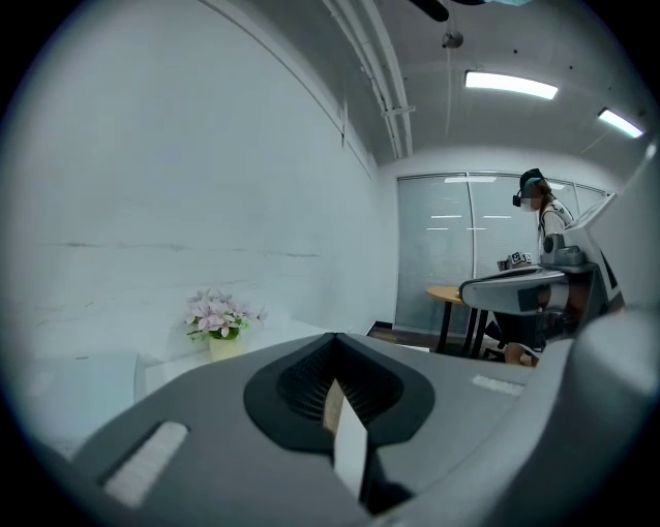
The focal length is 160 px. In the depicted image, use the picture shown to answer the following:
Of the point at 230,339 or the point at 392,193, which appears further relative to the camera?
the point at 392,193

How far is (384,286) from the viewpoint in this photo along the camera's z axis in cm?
210.7

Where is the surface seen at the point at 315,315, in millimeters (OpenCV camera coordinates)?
(-86, 301, 870)

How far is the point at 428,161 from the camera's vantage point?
1.788 metres

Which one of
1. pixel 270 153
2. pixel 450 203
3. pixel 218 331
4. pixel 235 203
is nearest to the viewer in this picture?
pixel 218 331

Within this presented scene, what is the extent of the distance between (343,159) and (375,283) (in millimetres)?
1429

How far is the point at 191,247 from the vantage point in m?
0.345

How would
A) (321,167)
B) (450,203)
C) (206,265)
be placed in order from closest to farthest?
1. (206,265)
2. (321,167)
3. (450,203)

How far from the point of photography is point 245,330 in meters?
0.501

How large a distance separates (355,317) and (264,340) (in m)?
1.063

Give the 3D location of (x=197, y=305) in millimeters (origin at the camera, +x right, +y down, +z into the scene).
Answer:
(-363, 116, 345)

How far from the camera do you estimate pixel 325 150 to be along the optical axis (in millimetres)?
881

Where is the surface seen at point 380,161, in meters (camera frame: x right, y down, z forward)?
(0.781, -1.591, 2.112)

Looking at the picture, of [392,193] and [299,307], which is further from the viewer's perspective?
[392,193]

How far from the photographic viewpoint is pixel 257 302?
0.545 meters

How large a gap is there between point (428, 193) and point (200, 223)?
2418 mm

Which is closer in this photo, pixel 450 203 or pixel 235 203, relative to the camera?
pixel 235 203

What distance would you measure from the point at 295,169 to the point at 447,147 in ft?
8.077

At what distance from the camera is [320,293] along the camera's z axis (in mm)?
906

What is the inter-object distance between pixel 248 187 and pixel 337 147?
88.5cm

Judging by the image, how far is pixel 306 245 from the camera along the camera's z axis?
78.5cm

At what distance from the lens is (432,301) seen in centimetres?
181.4

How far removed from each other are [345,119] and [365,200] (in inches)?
32.46
